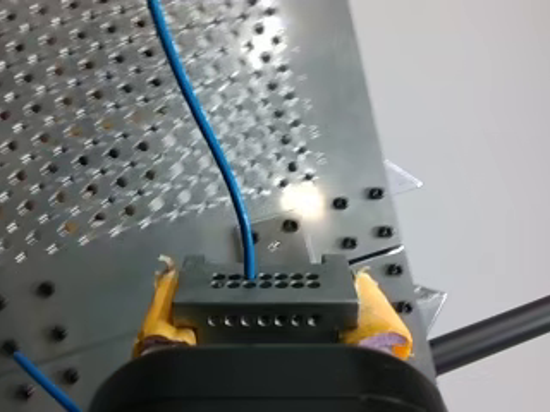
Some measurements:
measured distance the surface at column 538, row 189 to the surface at column 421, row 232 (m) = 0.113
closer one (the surface at column 136, row 96, the surface at column 418, row 278) = surface at column 136, row 96
the surface at column 380, row 217 or the surface at column 538, row 189 farther away = surface at column 538, row 189
measured depth of the surface at column 421, row 232 (m) = 0.434
range to the surface at column 363, row 126 (m) = 0.391
Euclidean distance the surface at column 418, row 278 to the surface at column 363, row 126 (m) = 0.140
the surface at column 507, row 380 distance from viewpoint (m) = 0.458
